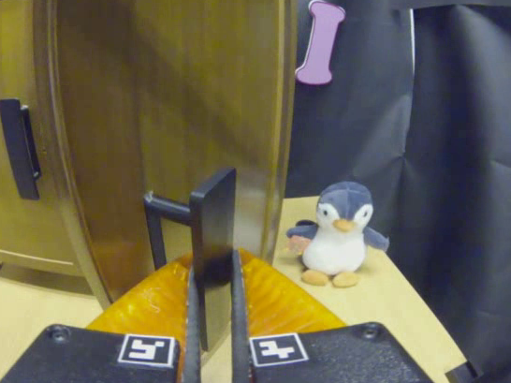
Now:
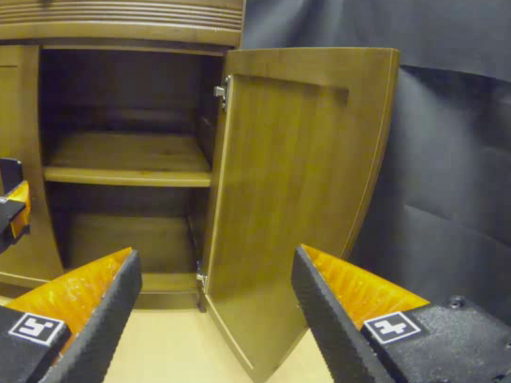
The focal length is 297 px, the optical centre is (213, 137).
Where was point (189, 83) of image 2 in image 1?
hidden
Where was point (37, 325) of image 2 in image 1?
on the gripper
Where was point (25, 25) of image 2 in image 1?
out of view
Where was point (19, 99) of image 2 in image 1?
[25, 29]
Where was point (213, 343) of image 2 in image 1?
hidden
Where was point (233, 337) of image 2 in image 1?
hidden
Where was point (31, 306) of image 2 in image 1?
on the gripper
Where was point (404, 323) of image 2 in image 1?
on the gripper
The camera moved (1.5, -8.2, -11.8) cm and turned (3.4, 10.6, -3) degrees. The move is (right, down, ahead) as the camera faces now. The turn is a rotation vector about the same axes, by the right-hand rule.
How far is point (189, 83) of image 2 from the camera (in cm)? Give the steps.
Same point in image 1: hidden, so can't triangulate
Depth ≈ 78.1 cm
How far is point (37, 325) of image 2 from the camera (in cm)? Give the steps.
Same point in image 1: it moves with the camera, so can't triangulate
Depth ≈ 6.4 cm
